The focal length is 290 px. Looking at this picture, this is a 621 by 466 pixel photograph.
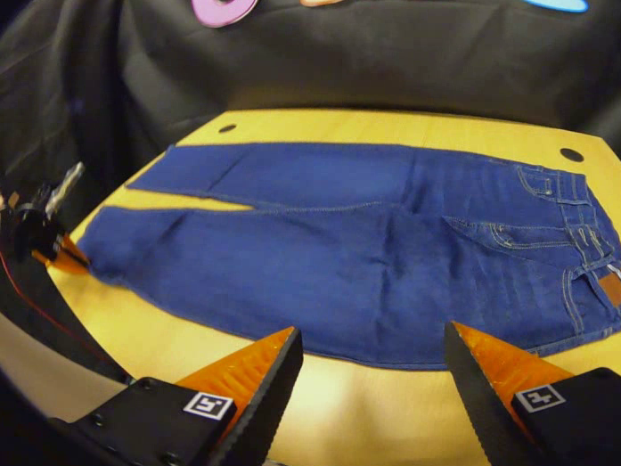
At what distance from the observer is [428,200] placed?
340mm

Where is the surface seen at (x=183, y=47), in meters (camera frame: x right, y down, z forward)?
(-0.403, -0.562, 0.581)

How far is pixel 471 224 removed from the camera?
0.297m

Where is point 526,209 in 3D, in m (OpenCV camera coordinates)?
(0.271, -0.028, 0.284)

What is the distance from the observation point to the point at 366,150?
44.6cm

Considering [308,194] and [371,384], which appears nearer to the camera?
[371,384]

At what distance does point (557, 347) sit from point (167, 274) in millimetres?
455

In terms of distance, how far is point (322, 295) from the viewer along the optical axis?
0.287m

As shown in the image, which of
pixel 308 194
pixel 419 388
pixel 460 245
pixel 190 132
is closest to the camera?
pixel 419 388

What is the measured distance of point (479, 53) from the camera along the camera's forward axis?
37.3 cm

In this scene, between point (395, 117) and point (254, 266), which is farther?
point (395, 117)

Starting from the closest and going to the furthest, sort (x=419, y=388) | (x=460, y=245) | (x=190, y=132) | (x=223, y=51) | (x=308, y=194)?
1. (x=419, y=388)
2. (x=460, y=245)
3. (x=308, y=194)
4. (x=223, y=51)
5. (x=190, y=132)

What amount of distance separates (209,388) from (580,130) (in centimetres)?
77.3

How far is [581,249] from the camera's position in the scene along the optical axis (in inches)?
8.52

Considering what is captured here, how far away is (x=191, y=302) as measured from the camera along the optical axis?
0.312 metres

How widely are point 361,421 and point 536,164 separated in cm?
47.6

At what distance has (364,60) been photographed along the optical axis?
48.7cm

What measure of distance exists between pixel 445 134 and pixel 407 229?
0.277 m

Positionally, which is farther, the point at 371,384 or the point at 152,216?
the point at 152,216

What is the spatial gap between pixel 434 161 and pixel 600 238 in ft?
0.918

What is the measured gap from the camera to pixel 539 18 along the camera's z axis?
0.796 ft

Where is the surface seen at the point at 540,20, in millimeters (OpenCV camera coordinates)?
(405, -458, 246)

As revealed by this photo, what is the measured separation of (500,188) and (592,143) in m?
0.355
